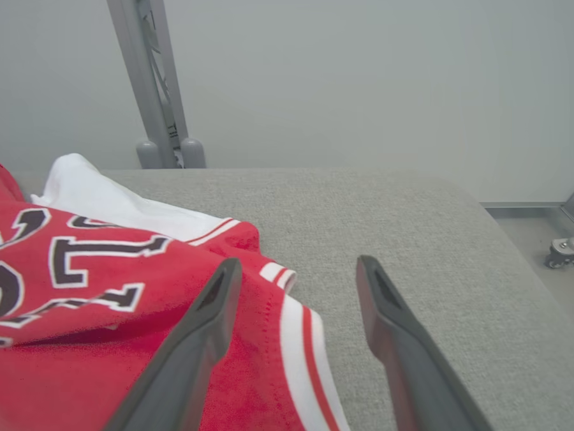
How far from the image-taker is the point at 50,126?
20.06 inches

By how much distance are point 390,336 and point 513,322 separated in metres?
0.182

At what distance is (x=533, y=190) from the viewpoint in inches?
28.09

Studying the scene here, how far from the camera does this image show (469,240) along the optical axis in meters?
0.256

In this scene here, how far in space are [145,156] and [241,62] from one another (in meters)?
0.230

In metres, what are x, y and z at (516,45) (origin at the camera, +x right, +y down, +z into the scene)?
(0.362, -0.269, 0.493)

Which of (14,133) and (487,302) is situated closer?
(487,302)

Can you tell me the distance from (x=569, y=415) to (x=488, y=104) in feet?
1.794

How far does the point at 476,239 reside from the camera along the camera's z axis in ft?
0.841

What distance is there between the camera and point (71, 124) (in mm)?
513

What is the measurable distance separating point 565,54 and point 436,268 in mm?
537

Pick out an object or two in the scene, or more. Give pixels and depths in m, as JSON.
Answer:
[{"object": "jersey", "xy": [46, 283], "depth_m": 0.153}]

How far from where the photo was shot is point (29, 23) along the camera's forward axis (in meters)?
0.421

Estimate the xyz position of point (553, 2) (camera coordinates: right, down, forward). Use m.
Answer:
(0.392, -0.313, 0.453)

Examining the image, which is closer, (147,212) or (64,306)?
(64,306)

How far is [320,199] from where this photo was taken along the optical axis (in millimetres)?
287

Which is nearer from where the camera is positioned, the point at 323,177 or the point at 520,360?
the point at 520,360

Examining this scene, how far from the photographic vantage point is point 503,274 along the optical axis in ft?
0.754
